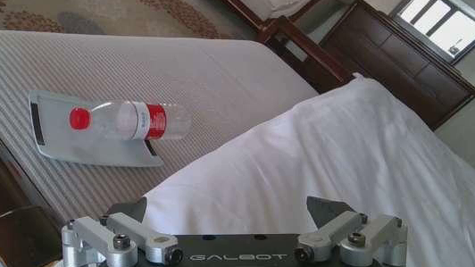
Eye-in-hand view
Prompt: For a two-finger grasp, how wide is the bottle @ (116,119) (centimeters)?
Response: Roughly 5.8 cm.

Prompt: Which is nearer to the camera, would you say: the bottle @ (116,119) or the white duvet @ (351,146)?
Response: The bottle.

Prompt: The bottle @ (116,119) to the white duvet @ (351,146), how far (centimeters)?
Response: Roughly 44.5 cm.

